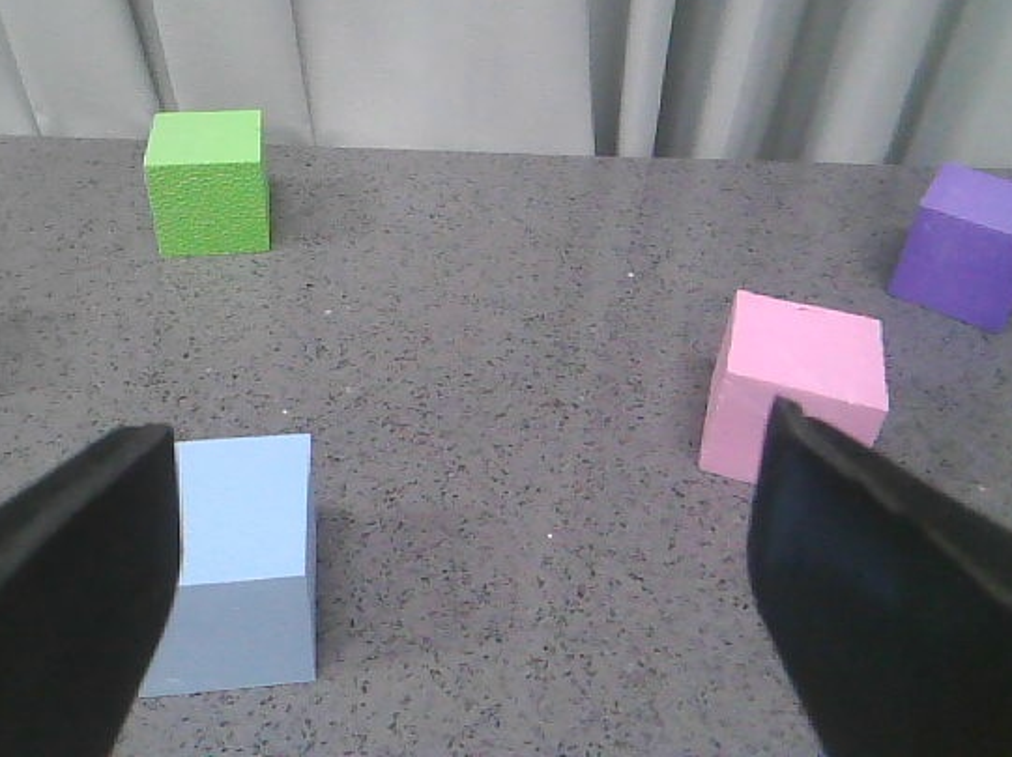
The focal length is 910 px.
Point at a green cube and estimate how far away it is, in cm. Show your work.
Location: (204, 157)
Opposite edges: (204, 113), (209, 253)
Apparent size = √((209 - 204)² + (253 - 113)²) = 140 px
Real size ≈ 8.1 cm
Depth = focal length × real size / apparent size = 910 × 8.1 / 140 = 52.6 cm
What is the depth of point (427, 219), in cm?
56.7
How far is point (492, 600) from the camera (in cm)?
35.2
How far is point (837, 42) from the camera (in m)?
0.633
